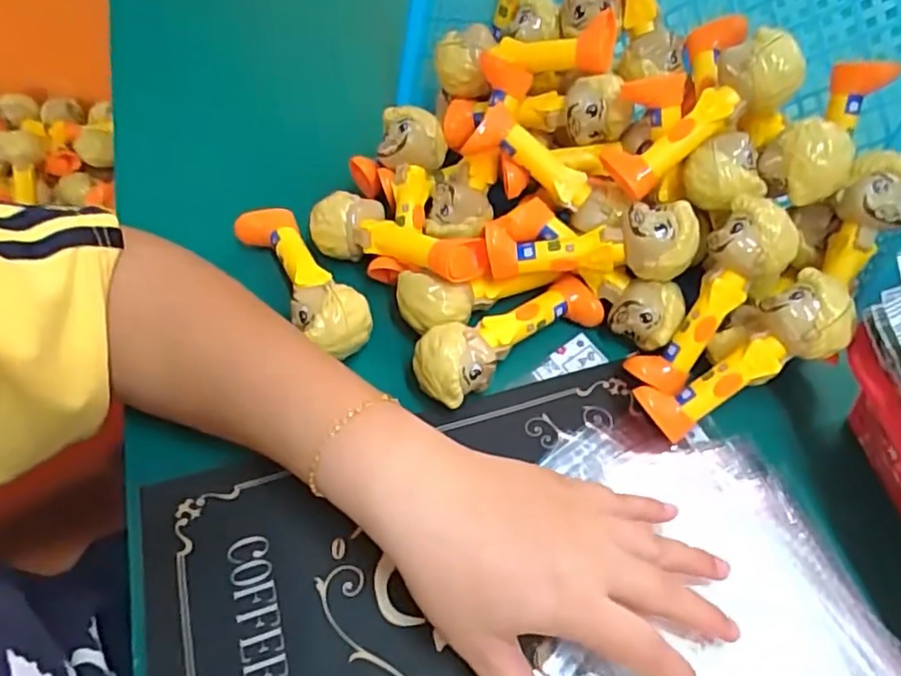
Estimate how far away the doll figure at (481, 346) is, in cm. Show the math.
Opposite edges: (418, 385), (587, 286)
Physical size ≈ 11.9 cm
Size in pixels = sqrt((587 - 418)^2 + (385 - 286)^2) = 196 px
Focal length ≈ 630 px
Depth = focal length * physical size / size in pixels = 630 * 11.9 / 196 = 38.2 cm
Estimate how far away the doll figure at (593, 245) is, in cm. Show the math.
Opposite edges: (484, 238), (700, 241)
Physical size ≈ 12.8 cm
Size in pixels = sqrt((700 - 484)^2 + (241 - 238)^2) = 216 px
Depth = focal length * physical size / size in pixels = 630 * 12.8 / 216 = 37.3 cm
